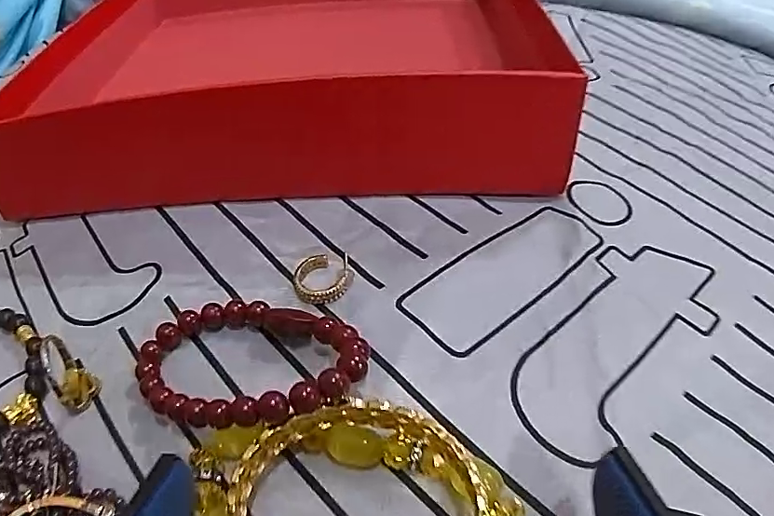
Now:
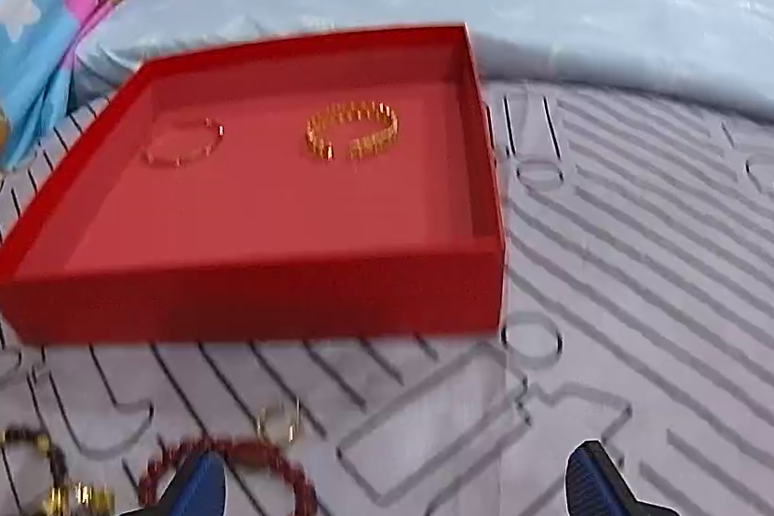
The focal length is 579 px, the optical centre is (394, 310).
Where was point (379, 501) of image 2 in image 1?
[457, 353]
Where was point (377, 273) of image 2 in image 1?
[447, 100]
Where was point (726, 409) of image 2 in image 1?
out of view
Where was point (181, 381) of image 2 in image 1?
[195, 239]
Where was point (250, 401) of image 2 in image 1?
[283, 255]
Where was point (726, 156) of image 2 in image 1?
[750, 77]
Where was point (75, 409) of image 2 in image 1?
[63, 277]
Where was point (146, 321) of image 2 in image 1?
[153, 179]
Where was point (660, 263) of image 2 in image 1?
[710, 151]
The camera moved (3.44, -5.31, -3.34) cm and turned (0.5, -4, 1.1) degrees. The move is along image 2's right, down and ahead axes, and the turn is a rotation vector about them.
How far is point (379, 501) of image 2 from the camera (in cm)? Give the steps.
Match in image 1: (457, 353)
Lens distortion: small
Corrected for the turn = (457, 353) rotated by (-0.5, 4, -1.1) degrees = (499, 357)
Parallax in y = 357 − 501 = -144 px
Pixels from centre = 357 − 310 = 47 px
Depth = (focal length × move down − pixels from centre × move ahead) / parallax = (579 × (-5.31) − 47 × (-3.34)) / (-144) = (-3074.49 − (-156.98)) / (-144) = -2917.51 / (-144) = 20.3 cm
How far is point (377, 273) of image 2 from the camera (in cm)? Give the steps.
Match in image 1: (447, 100)
Lens distortion: too large to triangulate
Estimated depth ≈ 21.0 cm
